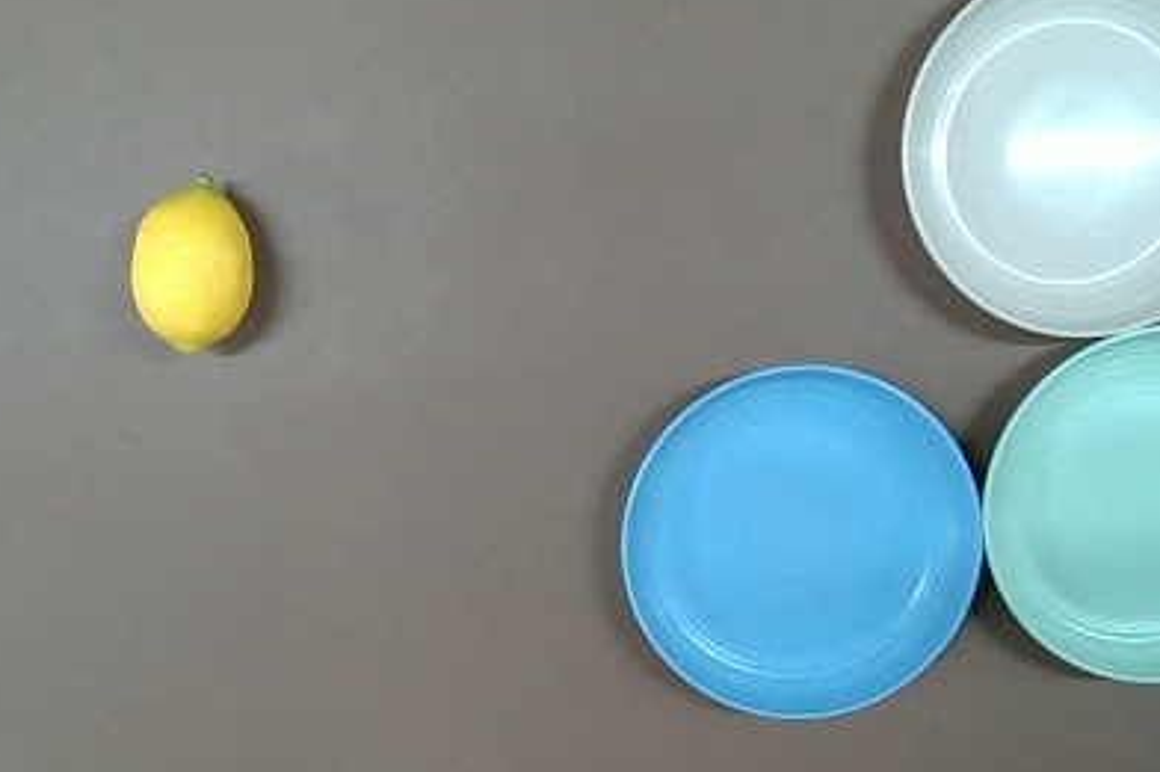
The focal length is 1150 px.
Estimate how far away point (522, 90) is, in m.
0.625
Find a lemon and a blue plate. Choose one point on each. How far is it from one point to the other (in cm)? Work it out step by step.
Lemon: at (196, 241), depth ≈ 58.3 cm
Blue plate: at (800, 539), depth ≈ 64.7 cm
Difference in the image plane ≈ 35.8 cm
Depth difference = 64.7 - 58.3 = 6.4 cm
Total distance = √(difference in the image plane² + depth difference²) = √(35.8² + 6.4²) = 36.4 cm
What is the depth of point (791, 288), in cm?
63.5
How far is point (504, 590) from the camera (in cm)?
66.3
